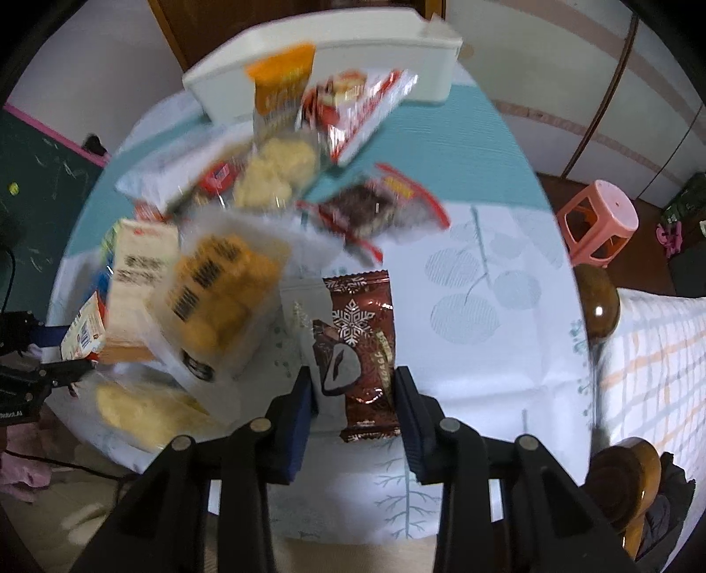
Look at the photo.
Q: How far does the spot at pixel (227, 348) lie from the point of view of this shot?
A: 0.131 m
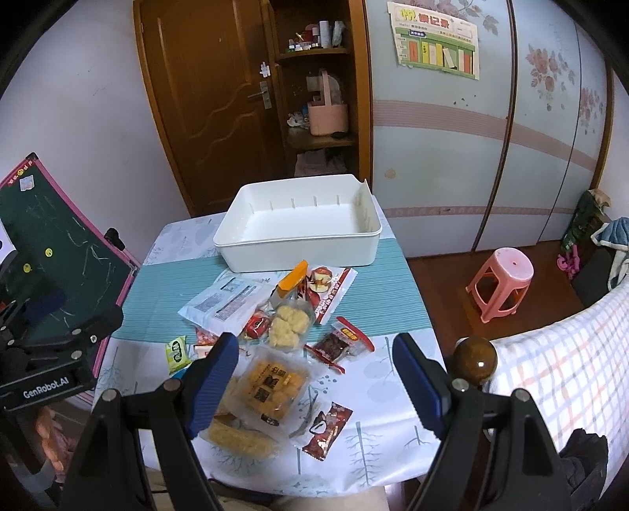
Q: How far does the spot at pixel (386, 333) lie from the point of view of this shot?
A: 0.358 m
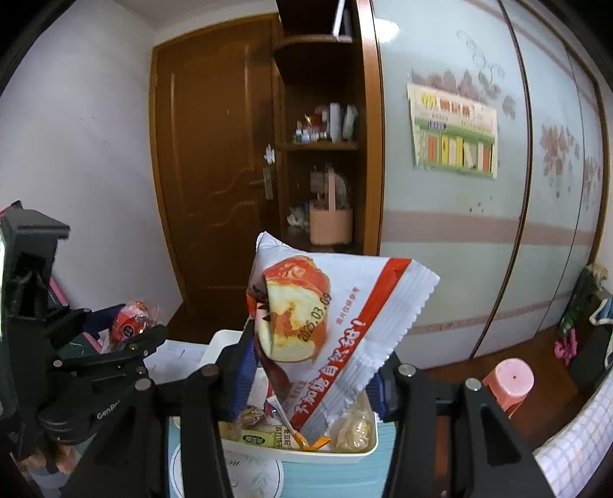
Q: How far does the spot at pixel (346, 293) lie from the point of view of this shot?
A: 0.083 m
